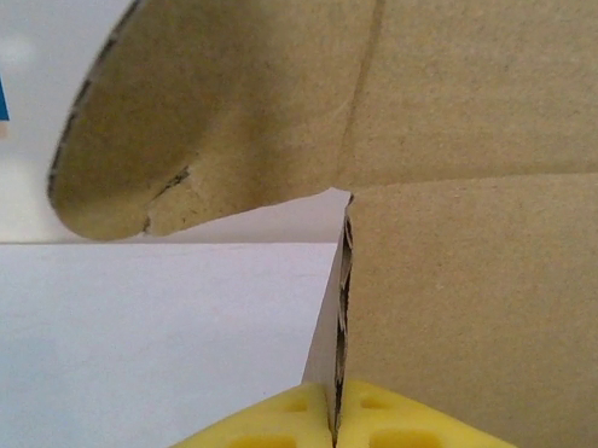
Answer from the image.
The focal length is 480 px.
> Can you measure the surface at (335, 431) to the surface at (284, 380)?
10.9in
> Say the depth of the surface at (160, 245).
20.2in
> Which one is more distant from the lens: the surface at (335, 431) or the surface at (284, 380)?
The surface at (284, 380)
> In terms of distance to the camera, which is greater: the surface at (213, 231) or the surface at (164, 327)?
The surface at (213, 231)
